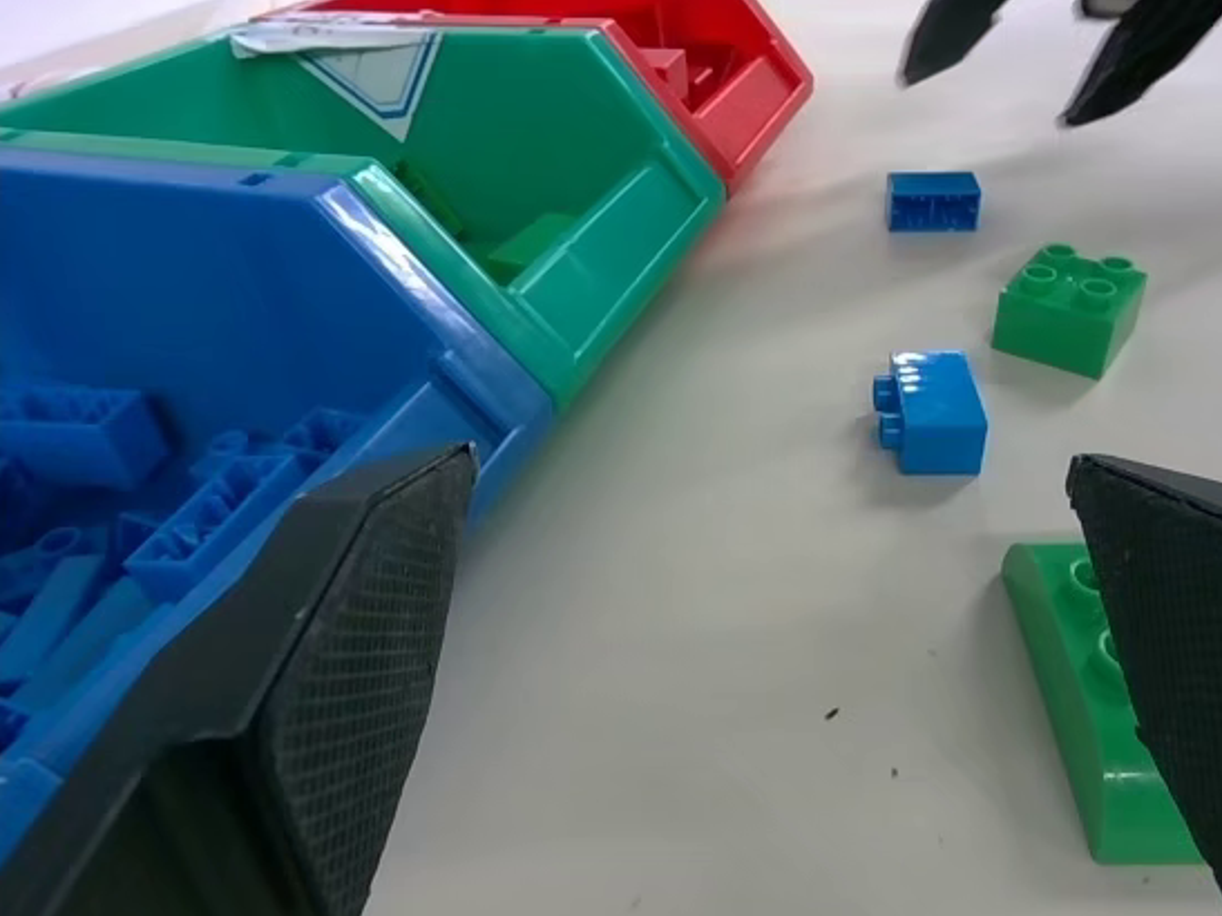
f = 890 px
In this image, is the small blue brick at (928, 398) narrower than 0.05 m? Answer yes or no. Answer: yes
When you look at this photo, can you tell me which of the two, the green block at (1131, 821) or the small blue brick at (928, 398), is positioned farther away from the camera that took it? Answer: the small blue brick
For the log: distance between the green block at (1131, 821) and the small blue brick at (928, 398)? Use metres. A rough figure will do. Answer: roughly 0.10 m
